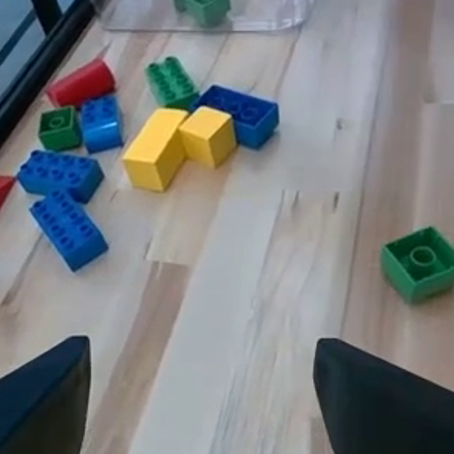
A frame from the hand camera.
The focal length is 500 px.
Prompt: Turned upside down by a half turn, would the image show the blue block at pixel x=71, y=232 in its left half?
A. no B. yes
Response: A

Prompt: Filling the blank in 'the blue block at pixel x=71, y=232 is to the ___ of the green block at pixel x=425, y=264', which word makes it true, left or right?
A. left B. right
Response: A

